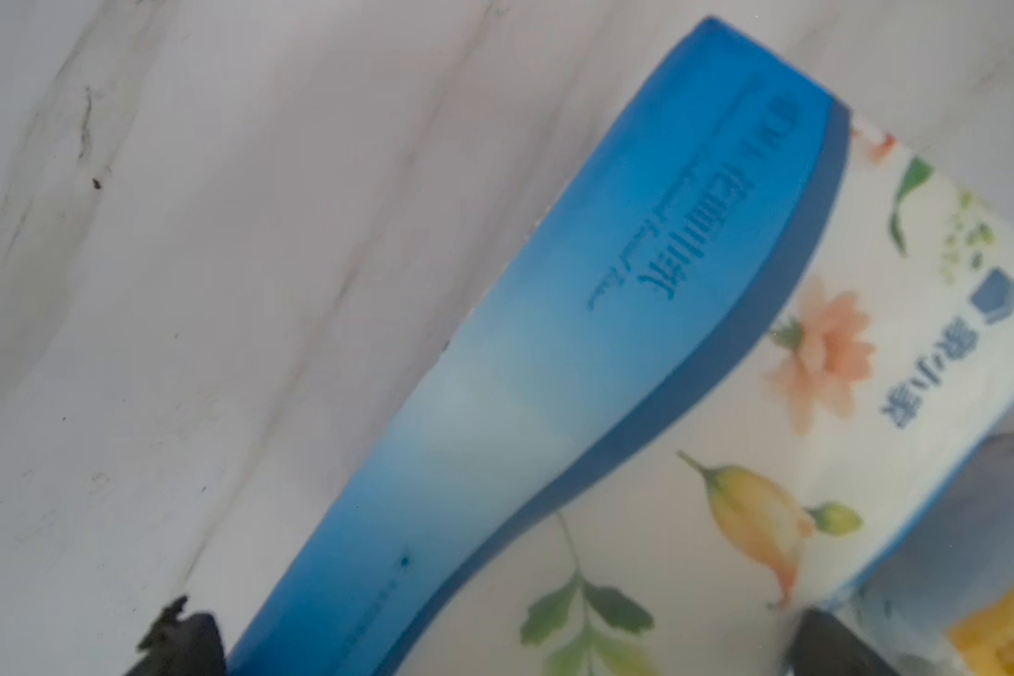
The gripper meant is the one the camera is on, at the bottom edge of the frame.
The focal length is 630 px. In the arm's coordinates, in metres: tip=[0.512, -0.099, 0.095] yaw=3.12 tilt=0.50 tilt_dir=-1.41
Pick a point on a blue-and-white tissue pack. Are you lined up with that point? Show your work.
Blue-and-white tissue pack: pixel (770, 320)
Where the gripper would land: (511, 650)
Gap right in the picture: about 0.035 m
Gap up in the picture: about 0.048 m
Picture right, in the arm's axes = (cos(yaw), sin(yaw)) = (cos(3.12), sin(3.12)) = (-1.000, 0.022)
Picture up, in the arm's axes = (-sin(yaw), cos(yaw)) = (-0.022, -1.000)
Move = gap right * picture right + gap up * picture up = 0.035 * (-1.000, 0.022) + 0.048 * (-0.022, -1.000) = (-0.036, -0.047) m
New position = tip + move = (0.512, -0.099) + (-0.036, -0.047) = (0.476, -0.146) m
Length of the move = sqrt((-0.036)^2 + (-0.047)^2) = 0.059 m
Lined up (within 0.02 m)? 0.059 >= 0.02, so no
